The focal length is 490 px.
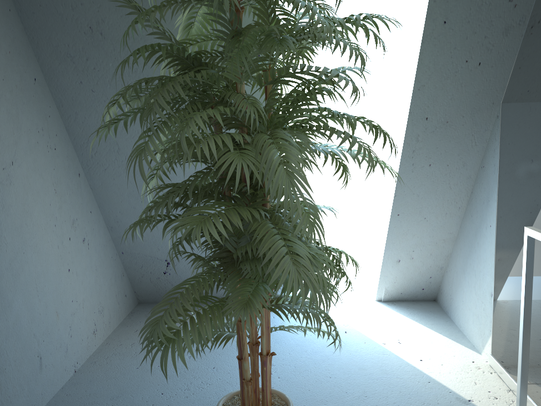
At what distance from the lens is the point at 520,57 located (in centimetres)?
222

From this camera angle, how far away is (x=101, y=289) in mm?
3038

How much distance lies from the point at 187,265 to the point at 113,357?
2.66 feet

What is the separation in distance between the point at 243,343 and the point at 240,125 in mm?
747

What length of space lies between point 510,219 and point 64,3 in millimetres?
2248

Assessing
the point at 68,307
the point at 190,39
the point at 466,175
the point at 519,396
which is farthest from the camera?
the point at 466,175

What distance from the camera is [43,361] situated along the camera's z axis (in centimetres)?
231

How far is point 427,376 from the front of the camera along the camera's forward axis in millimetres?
2518

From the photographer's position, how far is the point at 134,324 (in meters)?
3.31

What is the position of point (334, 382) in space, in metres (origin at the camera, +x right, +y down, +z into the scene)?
(0.32, 0.90, 2.47)

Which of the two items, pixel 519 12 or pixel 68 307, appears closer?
pixel 519 12

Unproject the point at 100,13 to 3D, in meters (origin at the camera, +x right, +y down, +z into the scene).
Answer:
(-0.75, -0.83, 2.15)

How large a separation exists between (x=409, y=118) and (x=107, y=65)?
4.94ft

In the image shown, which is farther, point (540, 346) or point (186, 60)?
point (540, 346)

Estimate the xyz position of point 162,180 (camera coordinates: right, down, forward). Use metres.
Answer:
(-0.41, -0.09, 1.86)

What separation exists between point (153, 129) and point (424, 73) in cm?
147

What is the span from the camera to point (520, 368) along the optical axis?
1.98 m

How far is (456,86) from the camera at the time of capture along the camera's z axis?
2373 millimetres

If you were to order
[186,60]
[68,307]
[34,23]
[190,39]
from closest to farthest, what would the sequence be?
[186,60]
[190,39]
[34,23]
[68,307]

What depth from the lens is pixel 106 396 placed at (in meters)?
2.39

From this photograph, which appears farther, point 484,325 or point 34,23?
point 484,325

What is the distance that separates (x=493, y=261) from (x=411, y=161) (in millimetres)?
668

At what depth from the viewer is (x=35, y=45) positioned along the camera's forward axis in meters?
2.27
